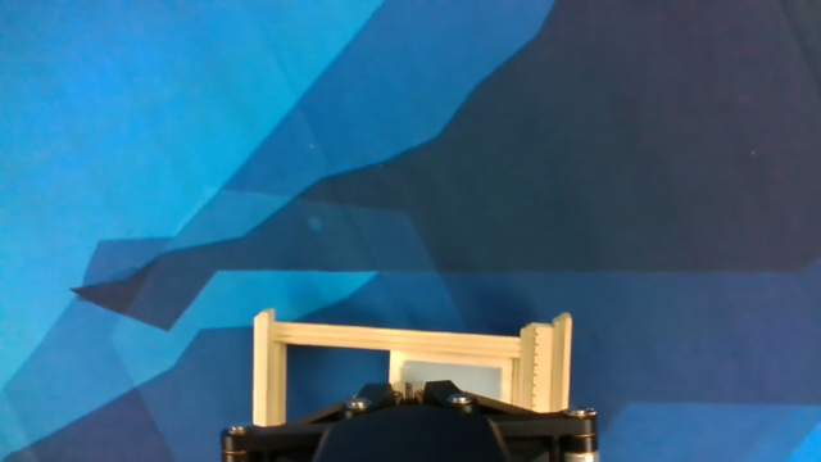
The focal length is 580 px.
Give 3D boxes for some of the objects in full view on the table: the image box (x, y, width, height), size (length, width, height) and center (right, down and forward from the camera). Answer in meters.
beige wooden frame: [253, 309, 319, 117], [0.150, 0.055, 0.027], [-0.002, 0.062, 0.277] m

